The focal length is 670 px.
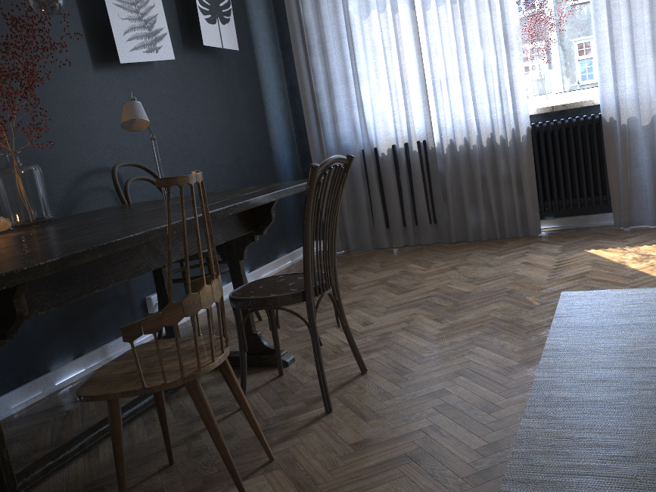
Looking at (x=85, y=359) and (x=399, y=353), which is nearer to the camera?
(x=399, y=353)

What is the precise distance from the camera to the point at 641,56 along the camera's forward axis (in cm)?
398

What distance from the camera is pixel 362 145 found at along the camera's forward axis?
193 inches

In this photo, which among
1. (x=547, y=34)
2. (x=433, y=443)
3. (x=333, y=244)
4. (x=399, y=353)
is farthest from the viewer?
(x=547, y=34)

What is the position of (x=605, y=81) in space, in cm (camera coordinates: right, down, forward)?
(172, -102, 412)

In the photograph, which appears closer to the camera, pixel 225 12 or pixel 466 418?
pixel 466 418

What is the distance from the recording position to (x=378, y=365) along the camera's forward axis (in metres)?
2.55

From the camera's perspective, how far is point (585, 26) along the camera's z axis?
4455 millimetres

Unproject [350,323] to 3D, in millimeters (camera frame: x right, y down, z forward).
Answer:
(108, 368, 3174)

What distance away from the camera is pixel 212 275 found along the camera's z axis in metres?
1.72

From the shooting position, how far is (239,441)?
6.87 feet

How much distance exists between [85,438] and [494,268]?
2407mm

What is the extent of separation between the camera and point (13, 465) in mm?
2210

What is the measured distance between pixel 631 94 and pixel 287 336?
8.65 feet

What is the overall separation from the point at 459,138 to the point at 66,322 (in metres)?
2.76

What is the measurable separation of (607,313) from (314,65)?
300 cm

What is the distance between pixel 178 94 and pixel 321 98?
1305mm

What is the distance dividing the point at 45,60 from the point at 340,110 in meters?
2.28

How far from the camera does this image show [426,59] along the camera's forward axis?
4.53 meters

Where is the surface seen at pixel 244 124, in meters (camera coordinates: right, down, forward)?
(-0.57, -0.82, 4.58)

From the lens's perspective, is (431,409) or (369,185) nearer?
(431,409)

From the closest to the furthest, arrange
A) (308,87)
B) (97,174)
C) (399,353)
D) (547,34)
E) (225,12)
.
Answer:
1. (399,353)
2. (97,174)
3. (225,12)
4. (547,34)
5. (308,87)

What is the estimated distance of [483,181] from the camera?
456 cm
